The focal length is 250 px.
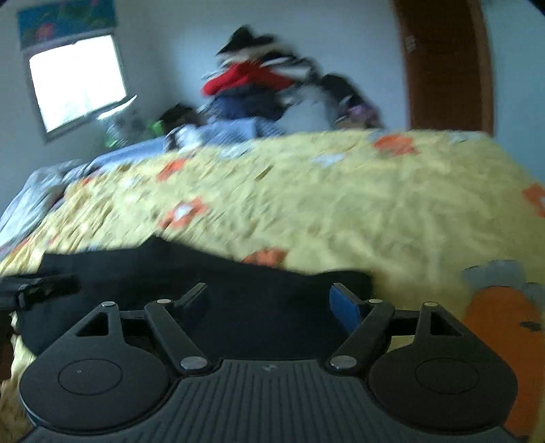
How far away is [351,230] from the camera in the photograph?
27.2 centimetres

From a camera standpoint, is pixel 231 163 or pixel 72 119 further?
pixel 72 119

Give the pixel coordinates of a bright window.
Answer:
[78, 82]

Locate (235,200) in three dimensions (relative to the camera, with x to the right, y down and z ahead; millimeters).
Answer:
(-54, -46, 402)

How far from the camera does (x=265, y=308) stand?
20.1cm

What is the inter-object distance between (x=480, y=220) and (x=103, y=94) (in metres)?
2.923

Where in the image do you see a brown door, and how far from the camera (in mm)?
[446,65], 1443 mm

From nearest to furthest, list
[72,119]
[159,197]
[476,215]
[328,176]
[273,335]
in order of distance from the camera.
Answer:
1. [273,335]
2. [476,215]
3. [328,176]
4. [159,197]
5. [72,119]

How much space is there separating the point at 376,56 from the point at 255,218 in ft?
7.376

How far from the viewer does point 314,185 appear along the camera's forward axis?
378mm

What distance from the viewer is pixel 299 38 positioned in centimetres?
184.0

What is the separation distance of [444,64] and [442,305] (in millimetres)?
2412

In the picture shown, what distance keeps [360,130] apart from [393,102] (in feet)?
6.077

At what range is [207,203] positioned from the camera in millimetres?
415

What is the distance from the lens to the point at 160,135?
84.13 inches

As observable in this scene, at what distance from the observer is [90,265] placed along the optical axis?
304 millimetres

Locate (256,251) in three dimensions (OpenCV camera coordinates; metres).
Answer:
(-0.014, 0.025, 0.283)

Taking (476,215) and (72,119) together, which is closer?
(476,215)

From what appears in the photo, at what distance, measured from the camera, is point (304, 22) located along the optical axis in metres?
1.724
